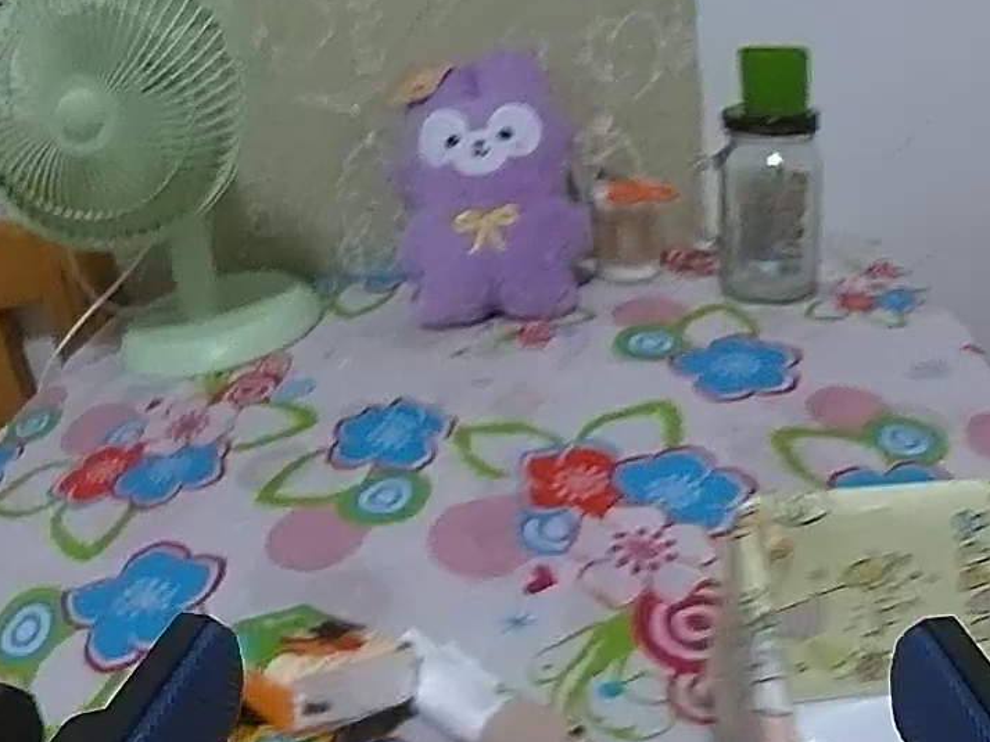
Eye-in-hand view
will need to grip the purple plush toy at (498, 230), how wide is it
Answer in metres. Answer in JSON.
Answer: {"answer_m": 0.127}
Quick check: how far is the green desk fan at (97, 79) from the purple plush toy at (498, 230)? Answer in metres. Answer in JSON.
Answer: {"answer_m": 0.300}
What depth does the camera see the purple plush toy at (498, 230) at? Answer in metres. Answer in JSON.
Answer: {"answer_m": 0.607}
